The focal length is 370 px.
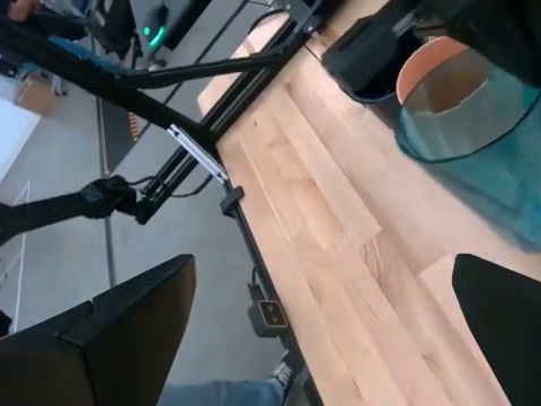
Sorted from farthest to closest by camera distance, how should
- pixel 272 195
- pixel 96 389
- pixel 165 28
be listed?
pixel 165 28, pixel 272 195, pixel 96 389

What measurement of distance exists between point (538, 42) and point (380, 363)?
0.371m

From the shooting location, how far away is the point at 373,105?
409 millimetres

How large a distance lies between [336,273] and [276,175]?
0.735 feet

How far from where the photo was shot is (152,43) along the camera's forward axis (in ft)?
3.443

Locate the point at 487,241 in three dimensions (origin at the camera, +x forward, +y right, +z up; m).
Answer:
(0.390, 0.243, -0.043)

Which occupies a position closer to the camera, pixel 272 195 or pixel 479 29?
pixel 479 29

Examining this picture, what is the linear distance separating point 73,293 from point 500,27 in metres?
3.596

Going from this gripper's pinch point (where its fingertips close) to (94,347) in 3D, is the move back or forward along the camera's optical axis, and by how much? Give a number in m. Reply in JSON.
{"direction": "back", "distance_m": 0.045}

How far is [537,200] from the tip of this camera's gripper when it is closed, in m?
0.203

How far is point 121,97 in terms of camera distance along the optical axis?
0.680m

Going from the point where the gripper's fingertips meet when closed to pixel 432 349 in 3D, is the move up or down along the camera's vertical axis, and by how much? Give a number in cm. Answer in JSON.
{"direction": "down", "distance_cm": 14.5}

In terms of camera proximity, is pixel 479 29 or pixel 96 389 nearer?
pixel 96 389

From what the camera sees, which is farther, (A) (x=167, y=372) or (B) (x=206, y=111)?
(B) (x=206, y=111)

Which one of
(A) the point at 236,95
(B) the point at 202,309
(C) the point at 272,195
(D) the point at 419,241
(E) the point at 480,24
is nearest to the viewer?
(E) the point at 480,24

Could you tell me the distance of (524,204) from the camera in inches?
9.21

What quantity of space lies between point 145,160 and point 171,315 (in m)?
3.095

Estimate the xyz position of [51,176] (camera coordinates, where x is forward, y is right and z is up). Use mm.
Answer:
(4610, -2646, 321)

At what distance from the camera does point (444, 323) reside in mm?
396

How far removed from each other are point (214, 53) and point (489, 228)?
8.124ft

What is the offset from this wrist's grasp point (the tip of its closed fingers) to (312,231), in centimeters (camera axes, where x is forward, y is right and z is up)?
(45.6, 4.8, -2.5)

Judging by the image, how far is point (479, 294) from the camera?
9.1 cm

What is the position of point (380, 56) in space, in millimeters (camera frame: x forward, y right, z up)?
(186, 57, 76)

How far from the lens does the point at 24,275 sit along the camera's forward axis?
4.190m

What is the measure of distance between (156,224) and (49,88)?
3.937 m

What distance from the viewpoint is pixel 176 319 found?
9.4 cm

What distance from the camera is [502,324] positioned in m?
0.083
